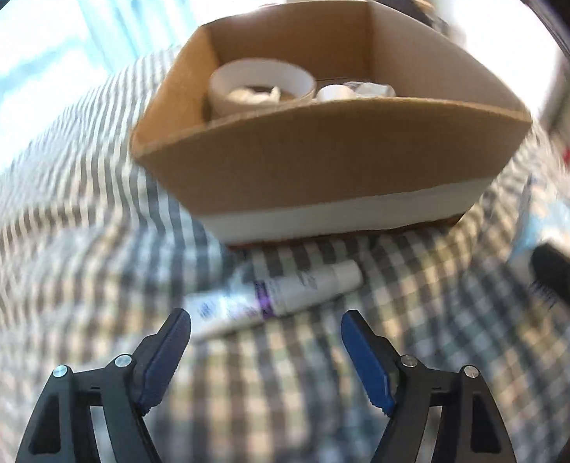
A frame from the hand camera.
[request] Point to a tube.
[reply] (275, 295)
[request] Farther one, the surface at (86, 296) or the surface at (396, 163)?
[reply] the surface at (86, 296)
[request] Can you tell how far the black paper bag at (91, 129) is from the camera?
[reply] not visible
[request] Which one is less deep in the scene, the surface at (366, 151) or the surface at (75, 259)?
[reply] the surface at (366, 151)
